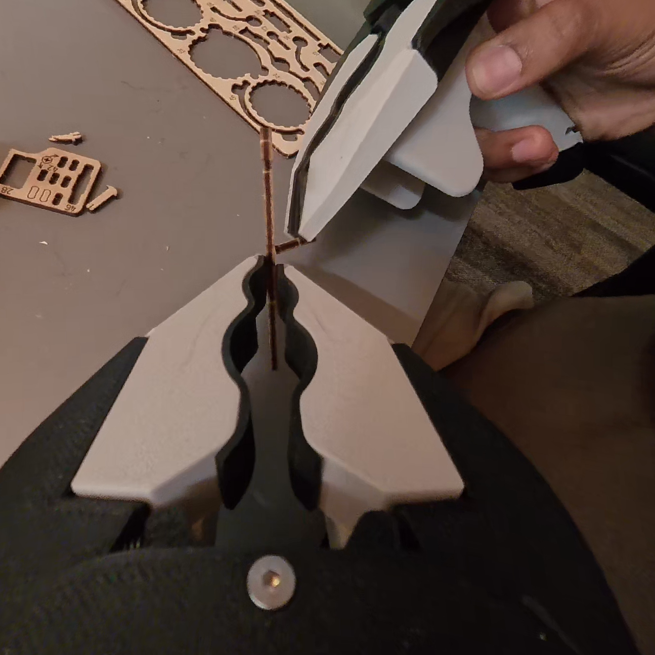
Camera-wise, the surface at [609, 305] or the surface at [51, 389], which is closer?
the surface at [51, 389]
Guess how far the surface at [530, 220] is from the lens. In cm, please.
140.4 centimeters
Depth estimate for the surface at [392, 64], please. In cm, please.
12.5 centimeters
is the surface at [564, 459] further away than 39 centimeters from cam
no
From this vantage point, how far off is the surface at [649, 650]? In cm, please.
12.2 centimeters
Can you tell how far the surface at [273, 392] is from the camera? In cm, please.
15.6 centimeters
how far apart the surface at [649, 650] and the surface at [530, 220]
In cm, please.
146.7 centimeters
Can you measure the surface at [564, 459] to the surface at [609, 305]? In cm, please.
9.0 centimeters
